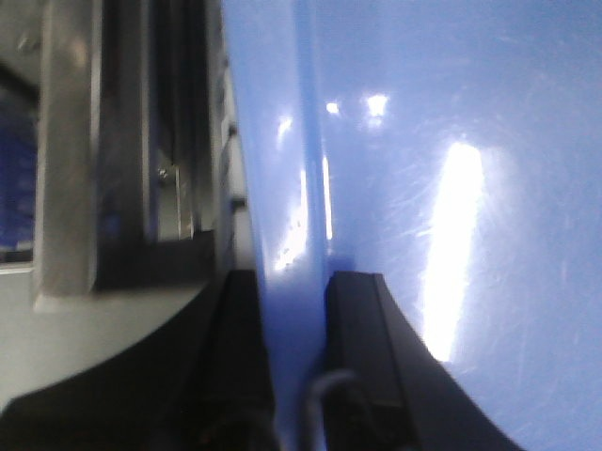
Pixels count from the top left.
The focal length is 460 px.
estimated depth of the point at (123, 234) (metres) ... 0.235
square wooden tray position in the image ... not found
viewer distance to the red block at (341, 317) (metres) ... no red block in view
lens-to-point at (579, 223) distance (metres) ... 0.156
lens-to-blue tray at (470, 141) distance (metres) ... 0.147
